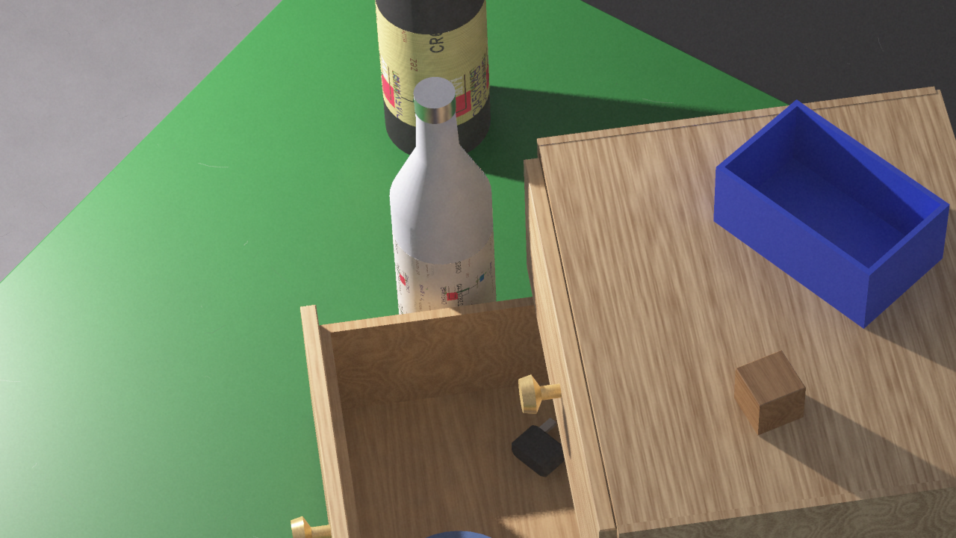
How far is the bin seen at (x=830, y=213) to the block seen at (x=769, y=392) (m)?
Approximately 0.19 m
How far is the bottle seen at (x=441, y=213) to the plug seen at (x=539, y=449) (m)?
Approximately 0.21 m
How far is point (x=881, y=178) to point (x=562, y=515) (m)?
Approximately 0.39 m
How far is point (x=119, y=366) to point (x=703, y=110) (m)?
Approximately 0.53 m
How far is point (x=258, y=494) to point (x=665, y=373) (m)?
Approximately 0.42 m
